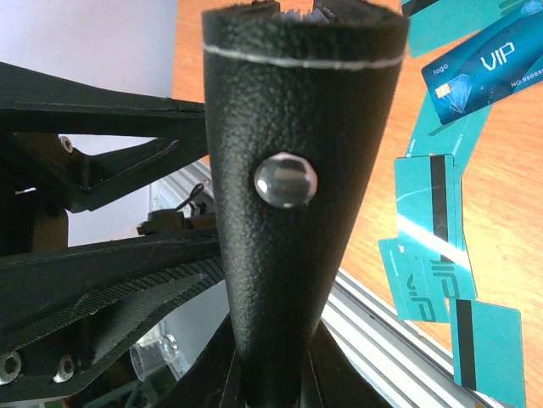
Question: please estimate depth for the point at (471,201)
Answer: 27.5 cm

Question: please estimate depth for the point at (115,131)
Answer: 10.4 cm

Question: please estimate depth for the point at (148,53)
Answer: 65.9 cm

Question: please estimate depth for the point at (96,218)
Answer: 75.1 cm

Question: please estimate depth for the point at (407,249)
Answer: 32.6 cm

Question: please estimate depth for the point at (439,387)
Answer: 32.2 cm

